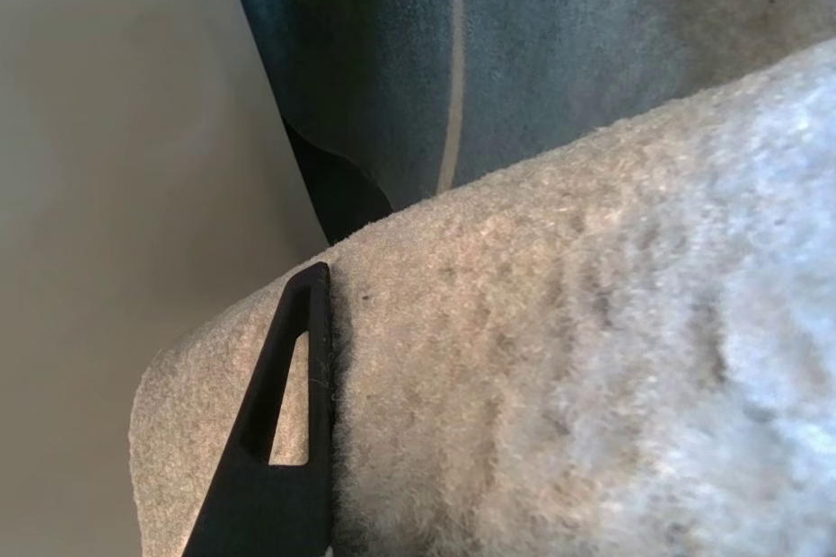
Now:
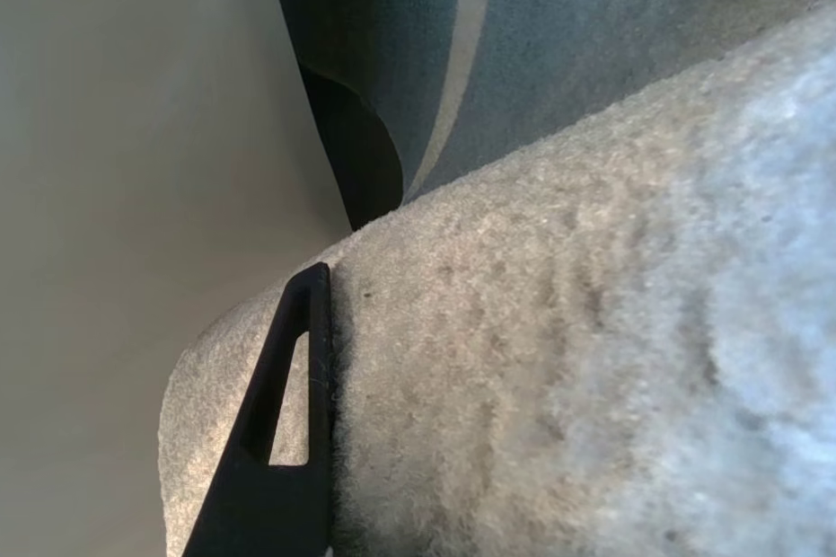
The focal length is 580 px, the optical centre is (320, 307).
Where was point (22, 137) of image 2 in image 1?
[30, 244]
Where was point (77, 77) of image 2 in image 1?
[83, 189]
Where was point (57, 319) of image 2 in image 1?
[58, 408]
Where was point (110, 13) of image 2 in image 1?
[115, 131]
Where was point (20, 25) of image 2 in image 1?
[32, 148]
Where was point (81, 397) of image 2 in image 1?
[79, 482]
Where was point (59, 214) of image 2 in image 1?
[63, 311]
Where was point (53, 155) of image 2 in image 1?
[58, 259]
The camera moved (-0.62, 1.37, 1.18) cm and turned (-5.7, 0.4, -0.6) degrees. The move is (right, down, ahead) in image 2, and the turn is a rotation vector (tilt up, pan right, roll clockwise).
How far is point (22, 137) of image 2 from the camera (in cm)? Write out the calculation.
Same point in image 1: (30, 244)
Lens distortion: small
With the camera's turn undone = (30, 244) rotated by (5.7, -0.4, 0.6) degrees = (21, 181)
Disparity in y = 181 − 137 = 44 px
Pixels from centre = 181 − 307 = -126 px
Depth = (focal length × move down − pixels from centre × move ahead) ÷ disparity = (580 × 1.37 − (-126) × 1.18) ÷ 44 = (794.6 − (-148.68)) ÷ 44 = 943.28 ÷ 44 = 21.4 cm
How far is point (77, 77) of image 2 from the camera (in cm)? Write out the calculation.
Same point in image 1: (83, 189)
Lens distortion: small
With the camera's turn undone = (83, 189) rotated by (5.7, -0.4, 0.6) degrees = (74, 124)
Disparity in y = 124 − 77 = 47 px
Pixels from centre = 124 − 307 = -183 px
Depth = (focal length × move down − pixels from centre × move ahead) ÷ disparity = (580 × 1.37 − (-183) × 1.18) ÷ 47 = (794.6 − (-215.94)) ÷ 47 = 1010.54 ÷ 47 = 21.5 cm
